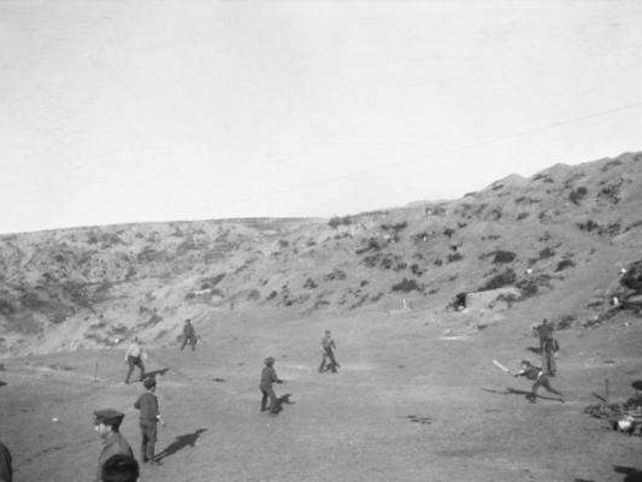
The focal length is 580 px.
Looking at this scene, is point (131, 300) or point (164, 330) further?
point (131, 300)

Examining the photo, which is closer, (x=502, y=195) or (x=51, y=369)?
(x=51, y=369)

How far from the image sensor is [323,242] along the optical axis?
65.8 m

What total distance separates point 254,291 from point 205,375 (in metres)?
32.6

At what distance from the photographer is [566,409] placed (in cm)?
1460

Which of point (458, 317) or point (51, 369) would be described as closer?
point (51, 369)

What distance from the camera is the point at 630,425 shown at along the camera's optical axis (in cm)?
1198

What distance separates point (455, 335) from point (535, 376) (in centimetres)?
1425

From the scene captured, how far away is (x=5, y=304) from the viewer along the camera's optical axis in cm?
7338

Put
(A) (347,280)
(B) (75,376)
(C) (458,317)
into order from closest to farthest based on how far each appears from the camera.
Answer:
(B) (75,376) → (C) (458,317) → (A) (347,280)

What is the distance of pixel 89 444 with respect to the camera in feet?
47.2

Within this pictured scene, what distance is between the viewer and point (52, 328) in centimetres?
6877

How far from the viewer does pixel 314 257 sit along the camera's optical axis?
204 ft

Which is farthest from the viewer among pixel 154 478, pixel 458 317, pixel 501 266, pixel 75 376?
pixel 501 266

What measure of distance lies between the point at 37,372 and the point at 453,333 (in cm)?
1988

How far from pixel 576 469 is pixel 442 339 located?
18.9 meters

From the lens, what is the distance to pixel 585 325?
84.2 feet

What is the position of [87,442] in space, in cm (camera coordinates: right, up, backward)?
(-578, -499, -1451)

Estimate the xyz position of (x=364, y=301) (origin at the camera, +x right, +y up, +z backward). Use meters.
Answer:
(3.38, -4.74, -45.22)

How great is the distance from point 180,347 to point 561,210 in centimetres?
3677

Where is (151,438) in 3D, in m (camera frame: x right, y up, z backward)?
(-3.44, -3.99, -11.84)

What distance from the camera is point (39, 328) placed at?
7088cm

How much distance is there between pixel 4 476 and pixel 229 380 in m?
15.9
